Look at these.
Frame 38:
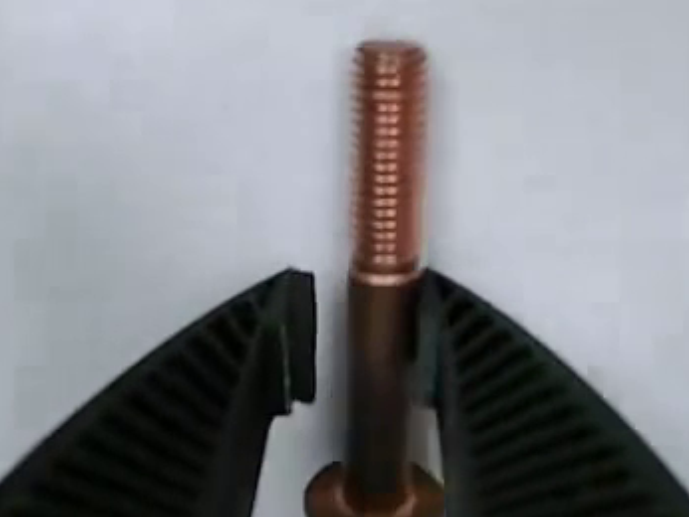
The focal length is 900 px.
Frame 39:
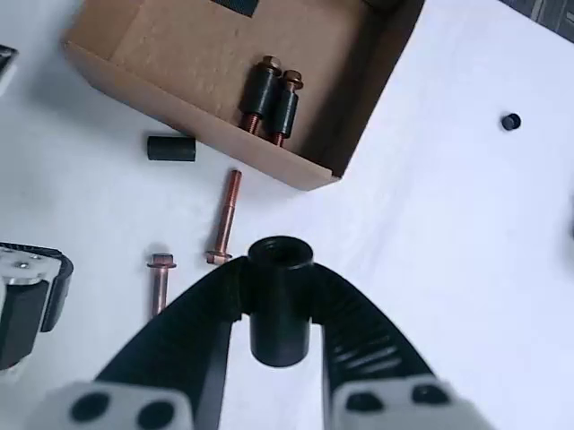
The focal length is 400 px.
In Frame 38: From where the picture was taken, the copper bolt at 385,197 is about 12.1 cm away.
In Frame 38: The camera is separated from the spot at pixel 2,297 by 14.6 cm.
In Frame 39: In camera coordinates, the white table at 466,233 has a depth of 35.3 cm.
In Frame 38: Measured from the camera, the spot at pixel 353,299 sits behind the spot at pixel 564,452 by 2.8 cm.
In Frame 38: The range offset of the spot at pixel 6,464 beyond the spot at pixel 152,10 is 4.1 cm.
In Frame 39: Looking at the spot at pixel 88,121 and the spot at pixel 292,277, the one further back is the spot at pixel 88,121.
